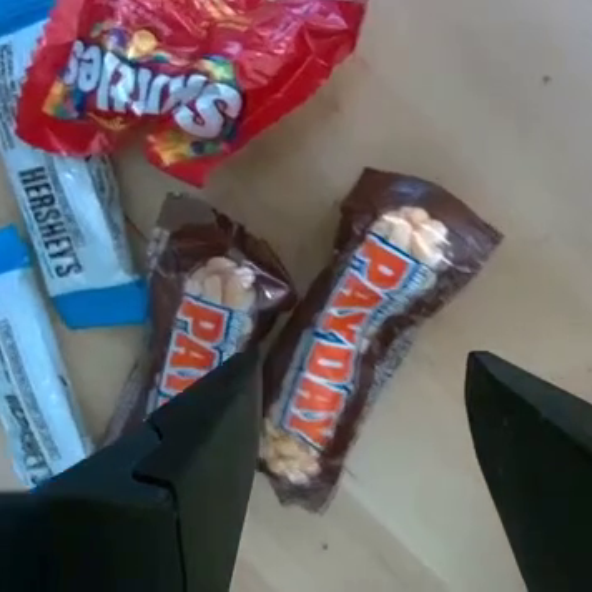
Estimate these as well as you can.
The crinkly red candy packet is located 3.2 inches from the end effector's fingertips.
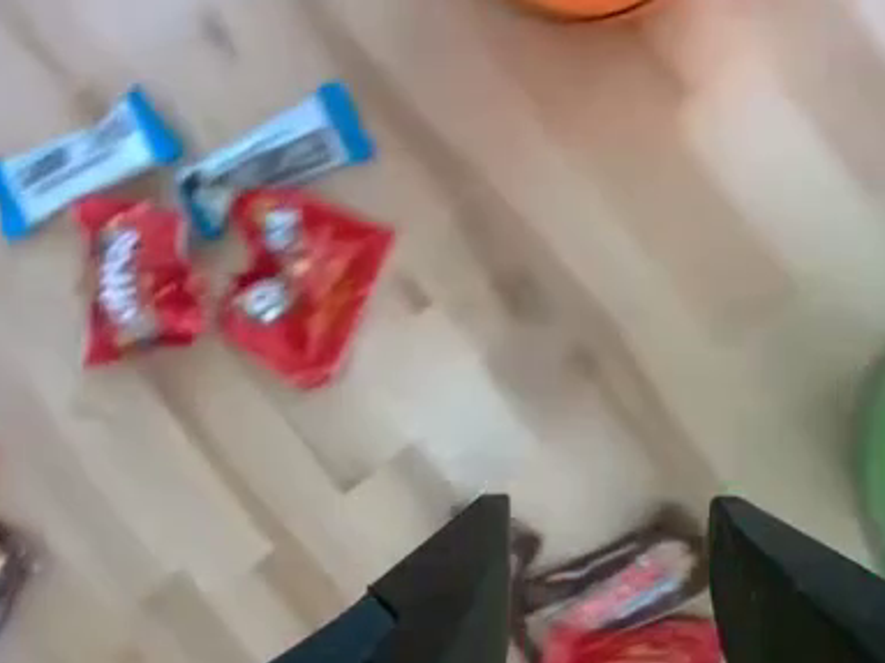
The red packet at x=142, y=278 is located 11.9 inches from the end effector's fingertips.
